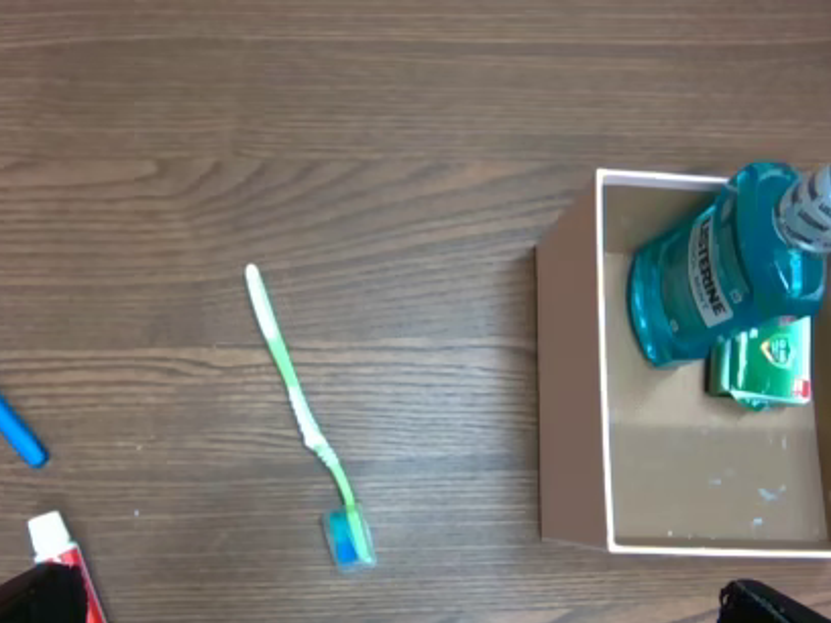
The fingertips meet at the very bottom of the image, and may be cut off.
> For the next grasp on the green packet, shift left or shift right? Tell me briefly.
The answer is right.
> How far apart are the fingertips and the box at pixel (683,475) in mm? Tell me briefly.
357 millimetres in a straight line.
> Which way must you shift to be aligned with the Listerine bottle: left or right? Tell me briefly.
right
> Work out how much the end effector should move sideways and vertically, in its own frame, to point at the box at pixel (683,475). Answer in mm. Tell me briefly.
Move the gripper 175 millimetres right and 165 millimetres down.
